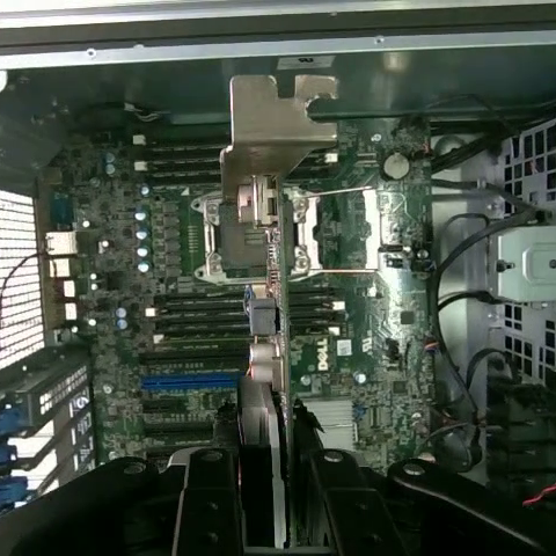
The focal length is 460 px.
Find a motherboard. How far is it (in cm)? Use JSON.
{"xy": [168, 266], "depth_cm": 37.0}
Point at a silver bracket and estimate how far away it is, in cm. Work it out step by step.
Pixel: (547, 263)
Edge pixels: (552, 226), (552, 300)
Span in pixels = 300 - 226 = 74 px
Actual span ≈ 4.8 cm
Distance = focal length · actual span / span in pixels = 460 · 4.8 / 74 = 29.8 cm
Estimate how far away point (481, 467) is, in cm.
36.8
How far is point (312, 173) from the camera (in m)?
0.362
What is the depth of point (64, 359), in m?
0.348
